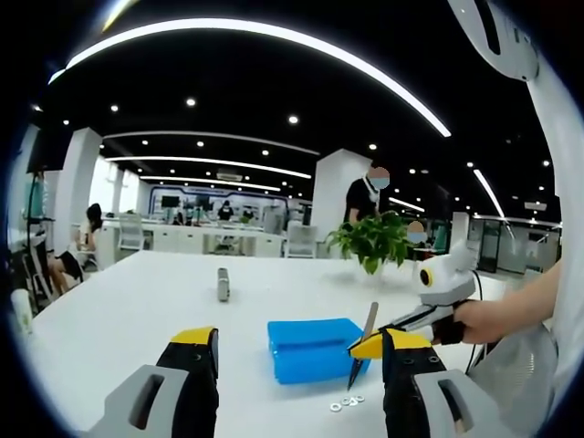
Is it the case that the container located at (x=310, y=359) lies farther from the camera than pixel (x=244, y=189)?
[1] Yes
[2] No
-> [2]
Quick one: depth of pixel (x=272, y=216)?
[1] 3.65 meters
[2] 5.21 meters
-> [1]
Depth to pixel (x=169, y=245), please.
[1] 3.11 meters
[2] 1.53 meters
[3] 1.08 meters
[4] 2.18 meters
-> [4]
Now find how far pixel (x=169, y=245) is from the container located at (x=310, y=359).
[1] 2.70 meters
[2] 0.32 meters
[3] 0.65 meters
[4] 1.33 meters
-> [1]
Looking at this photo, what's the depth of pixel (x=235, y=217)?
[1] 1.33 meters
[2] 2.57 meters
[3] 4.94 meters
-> [3]
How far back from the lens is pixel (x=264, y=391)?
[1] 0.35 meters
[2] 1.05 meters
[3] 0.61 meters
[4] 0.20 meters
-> [4]
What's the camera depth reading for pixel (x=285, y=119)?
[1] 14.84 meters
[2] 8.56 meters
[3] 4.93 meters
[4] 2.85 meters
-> [4]
